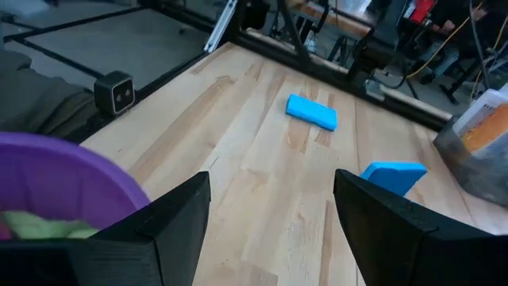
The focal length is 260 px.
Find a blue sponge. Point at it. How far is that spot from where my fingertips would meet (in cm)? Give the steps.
Where the fingertips would meet: pixel (277, 185), depth ≈ 10.9 cm
Blue sponge: pixel (305, 110), depth ≈ 51.5 cm
Forward = object depth − fingertip depth = 51.5 − 10.9 = 40.6 cm
Right of the fingertips ≈ 9.5 cm
Down from the fingertips ≈ -8.1 cm
Total distance = √(forward² + right² + down²) = √(40.6² + 9.5² + (-8.1)²) = 42.5 cm
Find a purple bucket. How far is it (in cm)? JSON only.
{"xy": [62, 183], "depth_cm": 15.1}
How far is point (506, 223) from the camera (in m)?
0.459
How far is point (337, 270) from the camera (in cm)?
29.0
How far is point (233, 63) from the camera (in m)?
0.613
